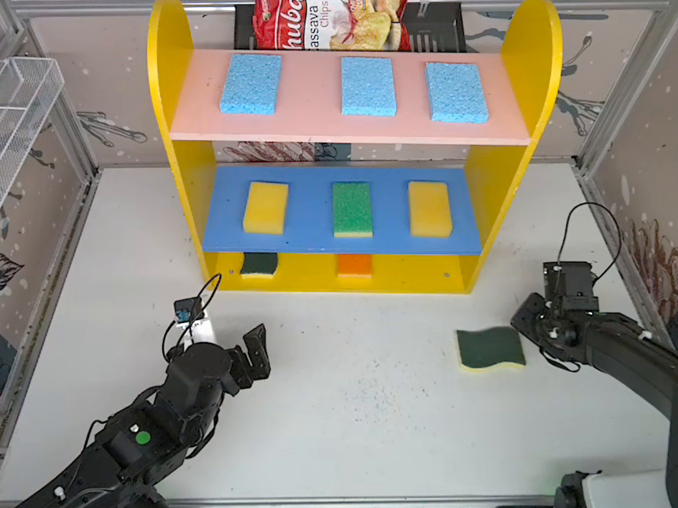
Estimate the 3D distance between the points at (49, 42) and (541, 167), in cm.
111.5
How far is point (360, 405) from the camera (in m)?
0.874
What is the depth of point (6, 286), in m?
0.964
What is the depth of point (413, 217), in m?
0.930
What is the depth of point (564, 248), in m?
0.745
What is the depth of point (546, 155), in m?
1.275
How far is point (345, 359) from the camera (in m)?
0.924
